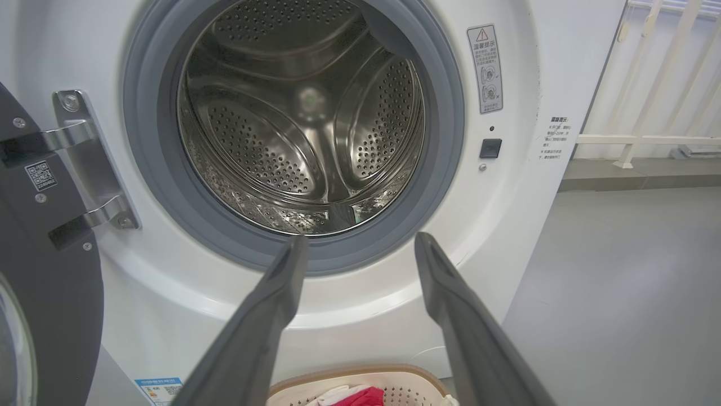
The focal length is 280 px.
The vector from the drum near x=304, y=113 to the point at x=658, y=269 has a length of 1188 mm.
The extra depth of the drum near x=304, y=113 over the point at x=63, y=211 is 396 mm.
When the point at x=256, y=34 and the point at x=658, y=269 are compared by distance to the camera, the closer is the point at x=256, y=34.
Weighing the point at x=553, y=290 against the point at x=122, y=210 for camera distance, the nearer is the point at x=122, y=210.
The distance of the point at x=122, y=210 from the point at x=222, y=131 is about 399 mm.
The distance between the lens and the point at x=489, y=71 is 271 mm.
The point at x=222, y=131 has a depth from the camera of 623 mm.
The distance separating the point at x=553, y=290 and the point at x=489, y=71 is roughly 756 mm.
